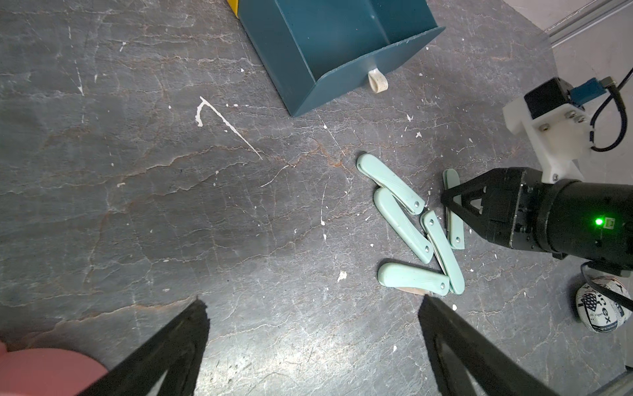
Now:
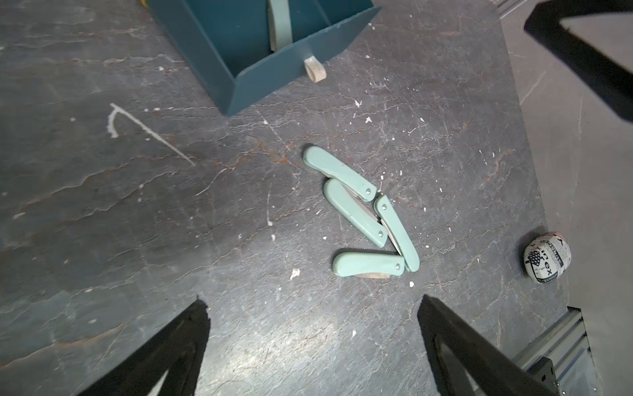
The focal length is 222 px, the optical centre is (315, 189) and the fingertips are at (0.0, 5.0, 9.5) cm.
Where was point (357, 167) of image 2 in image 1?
[406, 179]
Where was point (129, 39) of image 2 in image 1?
[219, 43]
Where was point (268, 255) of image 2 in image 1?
[319, 254]
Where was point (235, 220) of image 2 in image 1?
[292, 215]
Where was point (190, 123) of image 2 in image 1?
[261, 121]
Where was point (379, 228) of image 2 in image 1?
[426, 243]
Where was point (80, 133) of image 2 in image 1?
[174, 119]
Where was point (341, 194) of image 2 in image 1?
[390, 204]
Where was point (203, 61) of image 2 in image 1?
[284, 65]
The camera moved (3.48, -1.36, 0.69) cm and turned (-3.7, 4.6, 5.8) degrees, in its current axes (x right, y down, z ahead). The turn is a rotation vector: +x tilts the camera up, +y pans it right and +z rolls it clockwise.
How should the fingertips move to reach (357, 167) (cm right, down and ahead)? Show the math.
In image 1: (406, 179)
Lens distortion: small
Without the rotation = (406, 179) rotated by (3.7, -4.6, -5.8) degrees = (384, 157)
Parallax in x = 384 - 357 = 27 px
Pixels from centre = 384 - 315 = 69 px
Depth = (focal length * move right - pixels from centre * move ahead) / parallax = (222 * 3.48 - 69 * 0.69) / 27 = (772.56 - 47.61) / 27 = 724.95 / 27 = 26.9 cm
Right of the camera = (x - centre x) * depth / focal length = (357 - 315) * 26.9 / 222 = 5.1 cm
Down from the camera = (y - centre y) * depth / focal length = (167 - 189) * 26.9 / 222 = -2.7 cm
Offset = (right, down, depth) - fingertips = (5.1, -2.7, 26.9) - (0.0, 5.0, 9.5) = (5.1, -7.7, 17.4) cm
Between the fingers? no
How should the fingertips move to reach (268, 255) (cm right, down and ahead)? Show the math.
In image 1: (319, 254)
Lens distortion: small
Without the rotation = (319, 254) rotated by (3.7, -4.6, -5.8) degrees = (307, 239)
Parallax in x = 307 - 268 = 39 px
Pixels from centre = 307 - 315 = -8 px
Depth = (focal length * move right - pixels from centre * move ahead) / parallax = (222 * 3.48 - (-8) * 0.69) / 39 = (772.56 - (-5.52)) / 39 = 778.08 / 39 = 20.0 cm
Right of the camera ≈ -4.3 cm
Down from the camera ≈ 5.6 cm
Offset = (right, down, depth) - fingertips = (-4.3, 5.6, 20.0) - (0.0, 5.0, 9.5) = (-4.3, 0.6, 10.5) cm
Between the fingers? no
